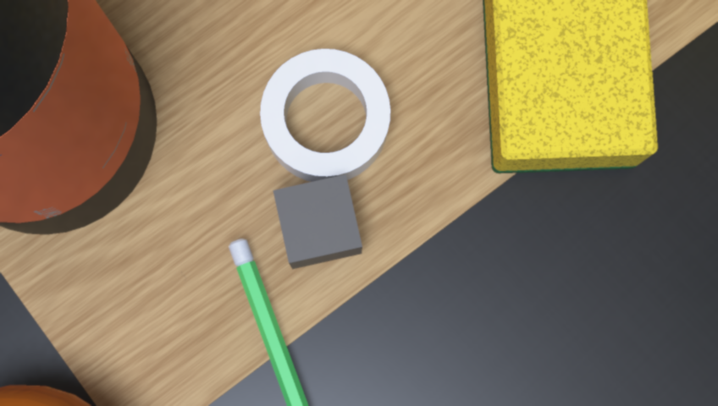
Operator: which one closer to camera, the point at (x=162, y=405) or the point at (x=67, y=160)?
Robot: The point at (x=67, y=160)
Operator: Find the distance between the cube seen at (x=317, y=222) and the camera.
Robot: 18.0 in
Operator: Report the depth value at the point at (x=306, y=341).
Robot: 19.0 in
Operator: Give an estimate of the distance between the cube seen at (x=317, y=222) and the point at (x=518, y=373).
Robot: 3.9 in
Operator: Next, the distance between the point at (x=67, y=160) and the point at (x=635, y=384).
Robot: 9.2 in
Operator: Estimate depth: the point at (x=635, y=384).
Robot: 18.9 in
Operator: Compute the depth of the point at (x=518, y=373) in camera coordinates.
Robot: 18.9 in
